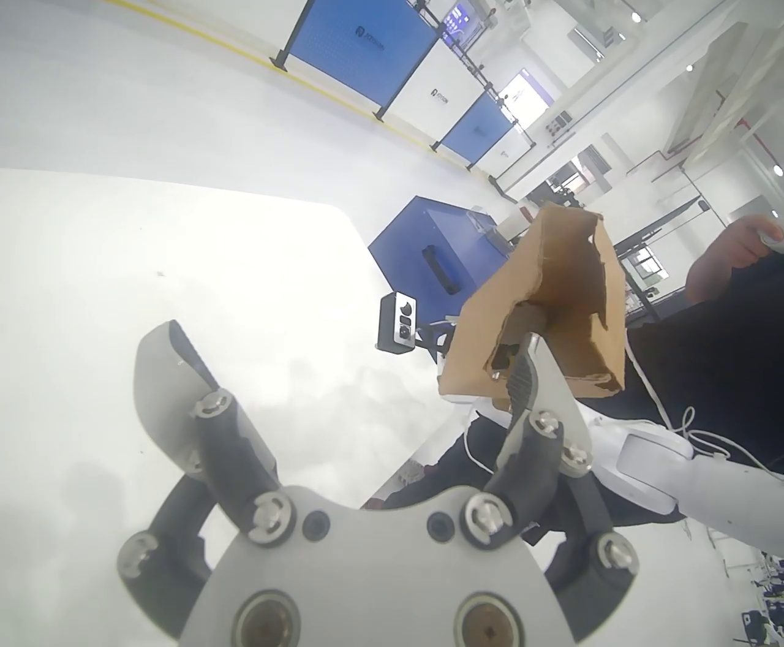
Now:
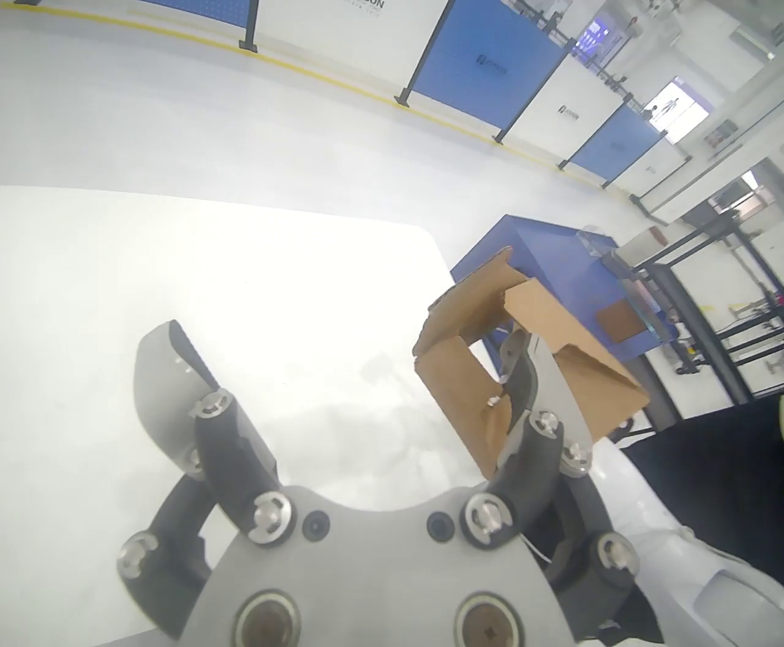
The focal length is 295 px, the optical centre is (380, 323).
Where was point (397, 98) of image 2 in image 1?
[273, 60]
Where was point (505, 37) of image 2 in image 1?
[382, 12]
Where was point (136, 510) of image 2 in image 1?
[102, 567]
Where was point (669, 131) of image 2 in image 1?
[519, 119]
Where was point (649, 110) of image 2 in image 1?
[502, 98]
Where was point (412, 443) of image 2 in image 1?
[370, 417]
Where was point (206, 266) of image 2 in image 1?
[104, 259]
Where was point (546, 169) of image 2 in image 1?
[421, 149]
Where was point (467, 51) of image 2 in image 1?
[345, 21]
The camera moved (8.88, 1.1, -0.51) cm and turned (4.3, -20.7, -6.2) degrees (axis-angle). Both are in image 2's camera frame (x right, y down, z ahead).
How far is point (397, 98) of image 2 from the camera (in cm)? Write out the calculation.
Match in image 1: (273, 60)
Lens distortion: too large to triangulate
Depth ~ 297.2 cm
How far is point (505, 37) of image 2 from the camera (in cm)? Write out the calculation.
Match in image 1: (382, 12)
Lens distortion: too large to triangulate
Depth ~ 258.0 cm
